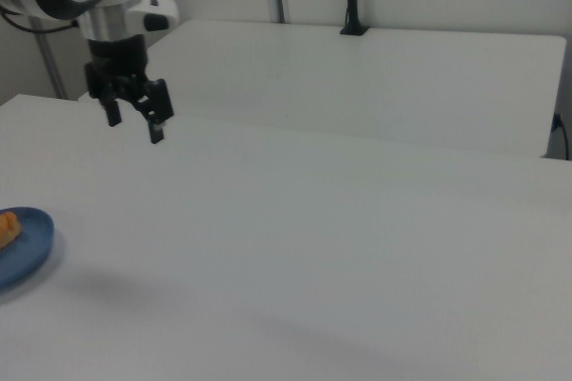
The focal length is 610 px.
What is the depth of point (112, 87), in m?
0.88
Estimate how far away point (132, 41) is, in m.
0.83
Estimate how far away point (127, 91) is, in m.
0.87
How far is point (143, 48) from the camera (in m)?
0.85
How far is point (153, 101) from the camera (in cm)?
85.1
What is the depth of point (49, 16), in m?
0.70
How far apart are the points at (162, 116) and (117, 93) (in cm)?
8.3
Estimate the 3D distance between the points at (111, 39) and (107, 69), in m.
0.04
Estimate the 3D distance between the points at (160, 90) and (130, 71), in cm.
4.8
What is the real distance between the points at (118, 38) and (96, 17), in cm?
4.4
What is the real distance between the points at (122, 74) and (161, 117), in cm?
8.0
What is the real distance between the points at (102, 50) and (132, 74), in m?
0.05
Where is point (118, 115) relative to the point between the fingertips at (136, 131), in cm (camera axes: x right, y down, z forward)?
-3.3, -2.6, 1.8
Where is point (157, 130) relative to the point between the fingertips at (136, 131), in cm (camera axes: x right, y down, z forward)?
4.2, 0.0, -4.5
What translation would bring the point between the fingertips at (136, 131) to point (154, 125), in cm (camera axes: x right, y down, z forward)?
3.9, -0.7, -4.9
